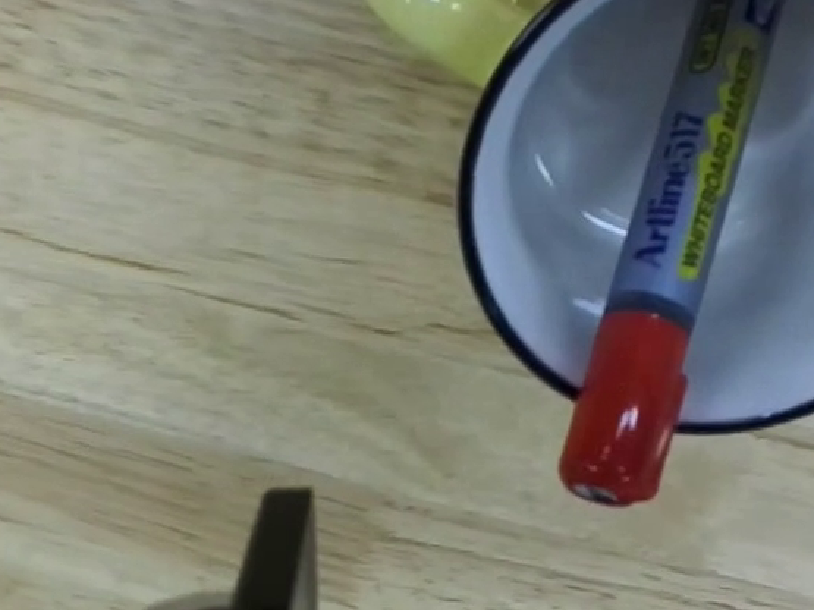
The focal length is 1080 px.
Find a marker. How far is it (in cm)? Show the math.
Position in the image: (621, 430)
Edge pixels: (631, 219), (716, 243)
Size in the image = √((716 − 631)² + (243 − 219)²) = 88 px
Physical size ≈ 1.7 cm
Distance from the camera = focal length × physical size ÷ size in the image = 1080 × 1.7 ÷ 88 = 20.9 cm
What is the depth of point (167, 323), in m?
0.32
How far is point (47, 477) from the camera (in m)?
0.36
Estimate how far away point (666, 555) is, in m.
0.34
